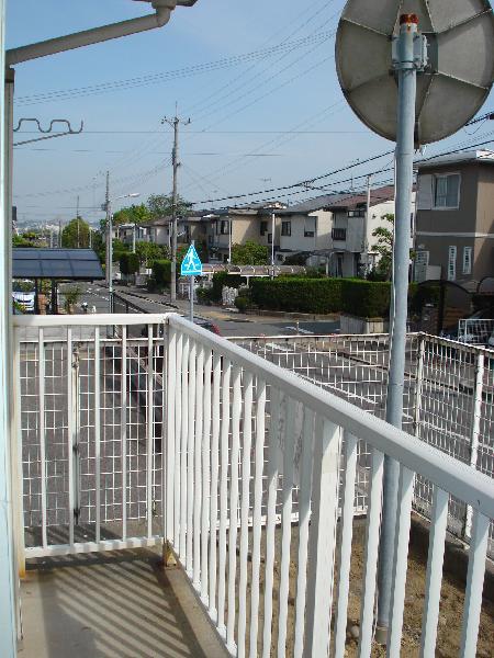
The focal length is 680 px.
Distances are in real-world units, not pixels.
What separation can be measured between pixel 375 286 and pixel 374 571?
2167 cm

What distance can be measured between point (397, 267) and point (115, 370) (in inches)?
67.7

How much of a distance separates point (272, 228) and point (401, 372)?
45.5 metres

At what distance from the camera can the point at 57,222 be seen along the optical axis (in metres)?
76.8

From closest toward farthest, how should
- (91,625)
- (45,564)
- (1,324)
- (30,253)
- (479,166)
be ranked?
(1,324)
(91,625)
(45,564)
(30,253)
(479,166)

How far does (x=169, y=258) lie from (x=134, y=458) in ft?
148

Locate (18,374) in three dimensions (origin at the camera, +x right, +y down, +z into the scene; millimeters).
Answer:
(-859, 171, 2551)

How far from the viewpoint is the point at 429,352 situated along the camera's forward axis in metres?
3.91

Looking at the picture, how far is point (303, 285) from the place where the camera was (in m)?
29.0

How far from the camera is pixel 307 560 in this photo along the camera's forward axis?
1.50 m

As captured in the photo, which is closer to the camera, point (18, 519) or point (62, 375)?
point (18, 519)

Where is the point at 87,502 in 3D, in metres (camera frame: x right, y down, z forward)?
(-1.15, 1.25, 4.89)

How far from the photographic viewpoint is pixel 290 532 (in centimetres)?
163

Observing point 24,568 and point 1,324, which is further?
point 24,568

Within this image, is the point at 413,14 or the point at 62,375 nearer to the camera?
the point at 413,14

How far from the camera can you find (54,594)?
8.68 ft

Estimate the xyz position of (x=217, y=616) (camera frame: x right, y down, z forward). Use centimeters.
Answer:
(-9, 90, 213)

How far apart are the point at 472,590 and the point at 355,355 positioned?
3.10 m

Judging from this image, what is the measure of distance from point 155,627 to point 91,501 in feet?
9.26

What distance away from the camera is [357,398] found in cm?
401

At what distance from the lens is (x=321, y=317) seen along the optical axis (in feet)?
94.7

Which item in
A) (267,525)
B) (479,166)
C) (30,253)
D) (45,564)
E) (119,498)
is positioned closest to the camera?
(267,525)

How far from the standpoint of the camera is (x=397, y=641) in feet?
3.77
